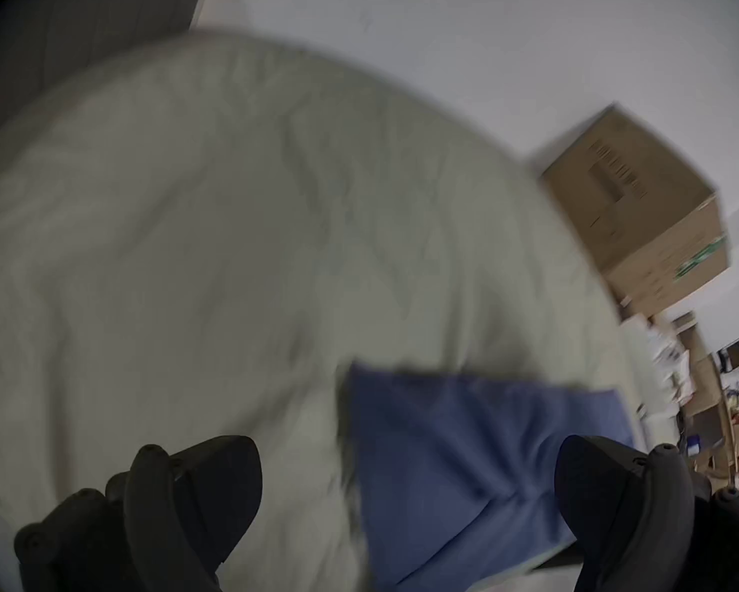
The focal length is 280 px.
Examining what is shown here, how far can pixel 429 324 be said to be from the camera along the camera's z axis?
242 millimetres

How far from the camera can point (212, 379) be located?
147mm

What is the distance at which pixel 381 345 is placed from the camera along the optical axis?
0.211 metres

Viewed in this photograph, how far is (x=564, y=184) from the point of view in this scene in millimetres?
878

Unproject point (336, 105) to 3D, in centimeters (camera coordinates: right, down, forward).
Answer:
(-6.0, -30.0, 38.7)

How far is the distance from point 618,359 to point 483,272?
449mm

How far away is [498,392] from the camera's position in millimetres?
216

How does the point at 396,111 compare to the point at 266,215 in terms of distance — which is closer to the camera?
the point at 266,215

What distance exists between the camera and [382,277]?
24.6cm

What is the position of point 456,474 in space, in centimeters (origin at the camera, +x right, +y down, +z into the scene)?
(5.8, 12.6, 16.7)

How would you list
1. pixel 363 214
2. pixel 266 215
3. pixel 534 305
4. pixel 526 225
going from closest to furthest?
pixel 266 215 → pixel 363 214 → pixel 534 305 → pixel 526 225

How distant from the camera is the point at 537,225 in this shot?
526mm

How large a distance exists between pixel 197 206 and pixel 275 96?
9.78 inches

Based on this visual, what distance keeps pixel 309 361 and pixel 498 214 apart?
40.3 cm

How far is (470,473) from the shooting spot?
16.7 cm

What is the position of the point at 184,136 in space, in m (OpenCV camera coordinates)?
(-0.195, -0.163, 0.227)

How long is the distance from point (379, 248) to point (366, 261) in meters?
0.025

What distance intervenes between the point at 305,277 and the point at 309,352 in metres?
0.059

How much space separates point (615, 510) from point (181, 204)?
291 millimetres

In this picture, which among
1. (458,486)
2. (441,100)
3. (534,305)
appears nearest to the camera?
(458,486)

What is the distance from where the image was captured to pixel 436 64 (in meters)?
0.737

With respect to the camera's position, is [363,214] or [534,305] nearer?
[363,214]

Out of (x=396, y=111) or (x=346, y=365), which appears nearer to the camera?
(x=346, y=365)
